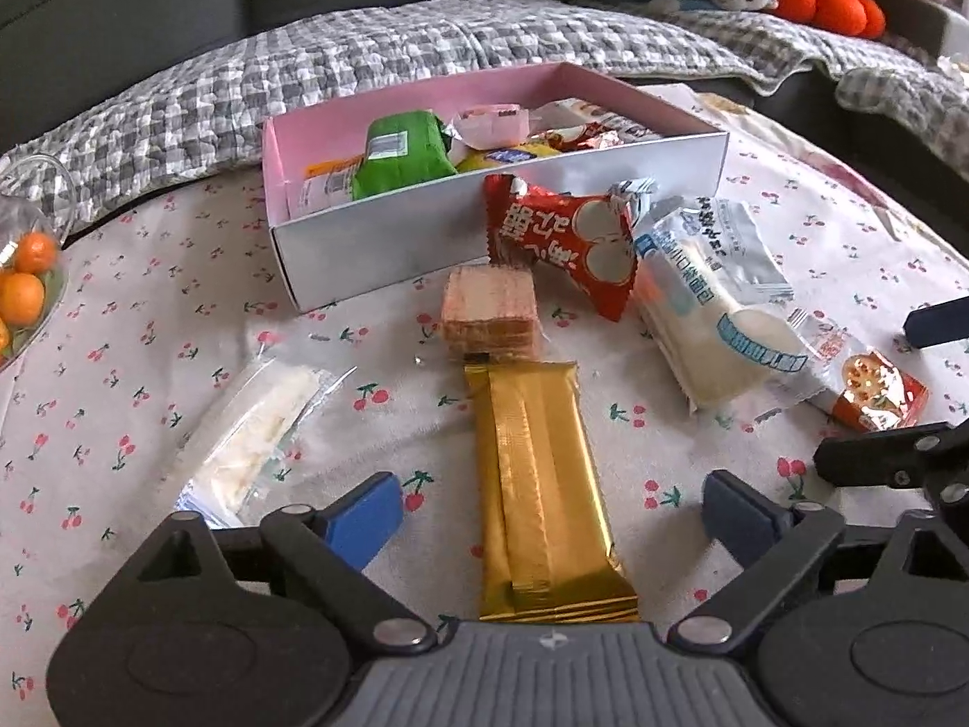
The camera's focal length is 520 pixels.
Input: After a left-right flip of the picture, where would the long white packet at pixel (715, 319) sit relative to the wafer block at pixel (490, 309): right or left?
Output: left
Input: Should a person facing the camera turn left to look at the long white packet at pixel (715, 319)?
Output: yes
